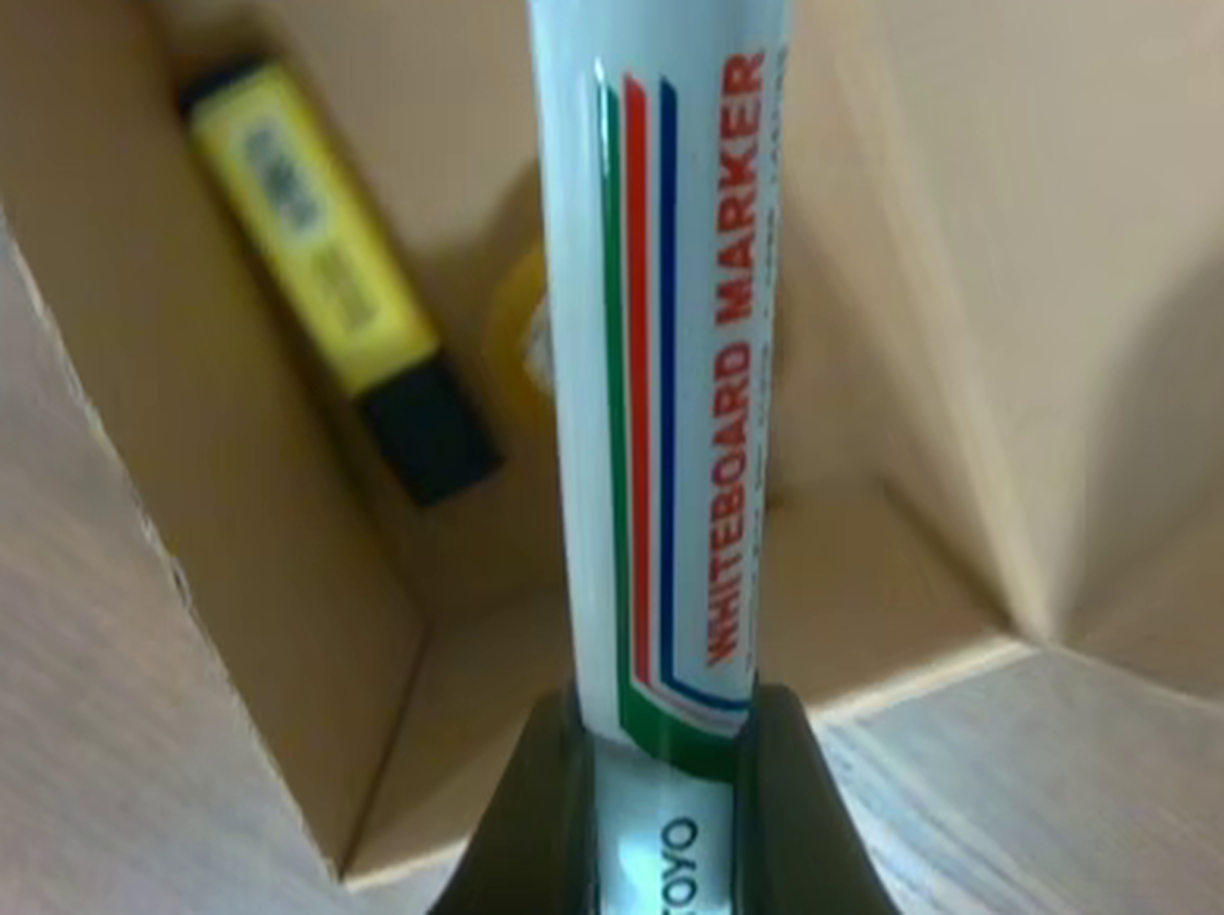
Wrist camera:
Let me know whether the yellow highlighter exceeds 1.6 centimetres in width. True or false?
True
Report the longest visible dimension of the yellow highlighter. Give it in centimeters. Just the number.
11.4
What's the distance to the yellow highlighter from the camera position? Give it in centimeters. Just the number.
23.8
